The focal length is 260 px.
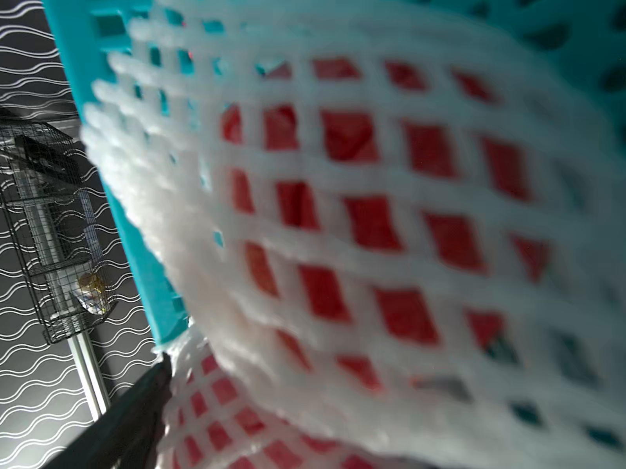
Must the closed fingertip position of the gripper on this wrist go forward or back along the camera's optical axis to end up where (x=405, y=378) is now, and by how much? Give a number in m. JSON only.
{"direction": "back", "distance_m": 0.038}

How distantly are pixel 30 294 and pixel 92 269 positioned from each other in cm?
20.5

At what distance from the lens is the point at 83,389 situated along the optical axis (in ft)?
1.869

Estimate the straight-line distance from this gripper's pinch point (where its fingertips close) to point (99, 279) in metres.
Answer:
0.559

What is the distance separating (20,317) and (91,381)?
0.199 m

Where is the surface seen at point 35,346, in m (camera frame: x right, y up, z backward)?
(-0.613, -0.231, -0.522)

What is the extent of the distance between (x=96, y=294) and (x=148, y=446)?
528mm

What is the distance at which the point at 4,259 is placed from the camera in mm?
487

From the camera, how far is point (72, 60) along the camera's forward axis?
0.264ft

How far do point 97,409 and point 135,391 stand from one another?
76.3 centimetres

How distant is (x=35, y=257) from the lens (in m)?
0.507

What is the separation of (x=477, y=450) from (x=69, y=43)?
160mm

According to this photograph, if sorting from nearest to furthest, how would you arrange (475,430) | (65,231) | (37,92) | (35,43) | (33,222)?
(475,430) < (35,43) < (37,92) < (33,222) < (65,231)

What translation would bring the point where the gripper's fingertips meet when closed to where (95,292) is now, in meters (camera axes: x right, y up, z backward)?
(-0.403, -0.054, -0.363)

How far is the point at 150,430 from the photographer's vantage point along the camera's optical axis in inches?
3.01

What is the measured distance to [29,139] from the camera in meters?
0.404

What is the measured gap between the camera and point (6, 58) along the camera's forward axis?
300 mm

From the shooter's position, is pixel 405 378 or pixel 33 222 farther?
pixel 33 222

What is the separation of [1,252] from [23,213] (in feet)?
0.289

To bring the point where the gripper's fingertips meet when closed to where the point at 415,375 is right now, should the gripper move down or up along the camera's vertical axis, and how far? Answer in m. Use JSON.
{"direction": "up", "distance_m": 0.021}

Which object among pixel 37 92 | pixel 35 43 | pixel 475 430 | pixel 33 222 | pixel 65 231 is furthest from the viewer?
pixel 65 231

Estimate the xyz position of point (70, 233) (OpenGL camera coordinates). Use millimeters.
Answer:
(-547, 1, -538)

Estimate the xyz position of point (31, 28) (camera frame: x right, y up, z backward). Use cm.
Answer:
(-32.6, 22.3, -26.7)

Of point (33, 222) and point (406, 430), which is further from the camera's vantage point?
point (33, 222)

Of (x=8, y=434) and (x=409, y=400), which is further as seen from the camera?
(x=8, y=434)

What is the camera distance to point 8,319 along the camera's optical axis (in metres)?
0.497

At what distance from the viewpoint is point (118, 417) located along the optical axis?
63mm
